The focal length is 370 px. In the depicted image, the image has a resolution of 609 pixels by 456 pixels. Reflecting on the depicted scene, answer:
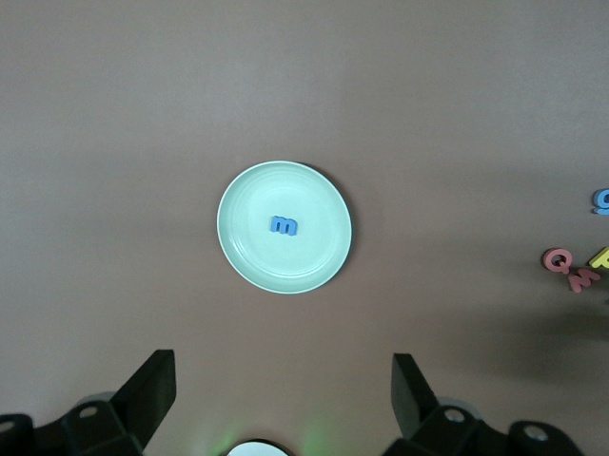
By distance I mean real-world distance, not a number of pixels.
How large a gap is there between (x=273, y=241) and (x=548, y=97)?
408mm

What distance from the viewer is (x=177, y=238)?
59.8cm

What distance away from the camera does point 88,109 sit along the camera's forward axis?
56.4cm

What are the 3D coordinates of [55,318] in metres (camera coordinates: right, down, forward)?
(-0.477, 0.164, 0.692)

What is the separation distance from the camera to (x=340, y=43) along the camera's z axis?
0.476m

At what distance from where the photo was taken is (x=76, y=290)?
0.665m

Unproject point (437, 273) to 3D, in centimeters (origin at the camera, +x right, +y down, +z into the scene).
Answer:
(18.9, 6.0, 53.5)

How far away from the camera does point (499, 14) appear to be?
1.430ft

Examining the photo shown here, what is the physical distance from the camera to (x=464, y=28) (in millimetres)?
446

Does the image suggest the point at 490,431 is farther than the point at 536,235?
No

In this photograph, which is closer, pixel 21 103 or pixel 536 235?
pixel 536 235

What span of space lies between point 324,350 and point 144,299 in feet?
1.069

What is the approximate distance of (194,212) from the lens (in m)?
0.580

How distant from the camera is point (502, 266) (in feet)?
1.692

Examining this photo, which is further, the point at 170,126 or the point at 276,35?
the point at 170,126

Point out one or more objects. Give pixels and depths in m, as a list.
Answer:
- green plate (243, 252): 0.572 m

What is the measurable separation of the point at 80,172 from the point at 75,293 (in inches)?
8.92

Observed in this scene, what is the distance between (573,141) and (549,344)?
0.951 ft
